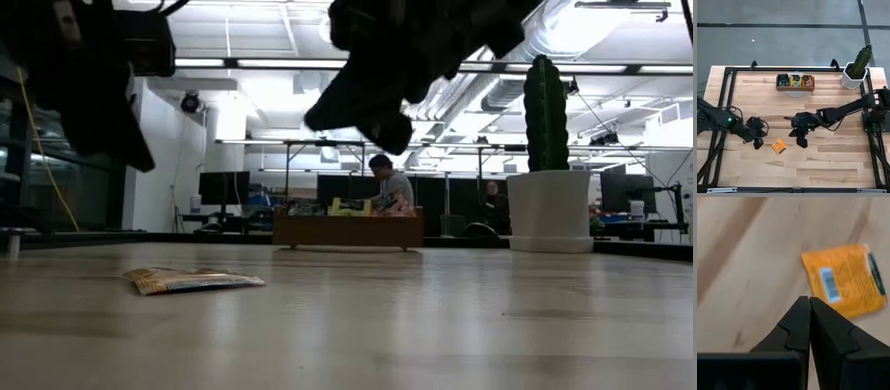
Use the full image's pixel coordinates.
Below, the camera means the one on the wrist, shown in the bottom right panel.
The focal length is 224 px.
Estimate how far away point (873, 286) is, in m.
0.215
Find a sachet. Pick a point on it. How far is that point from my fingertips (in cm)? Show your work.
Where the fingertips would meet: pixel (812, 309), depth ≈ 11.0 cm
Sachet: pixel (846, 279), depth ≈ 20.7 cm
Forward = object depth − fingertip depth = 20.7 − 11.0 = 9.7 cm
Right of the fingertips ≈ 4.0 cm
Down from the fingertips ≈ -1.1 cm
Straight-line distance = √(forward² + right² + down²) = √(9.7² + 4.0² + (-1.1)²) = 10.5 cm
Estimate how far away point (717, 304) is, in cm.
17.1
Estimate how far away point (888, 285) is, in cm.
22.7
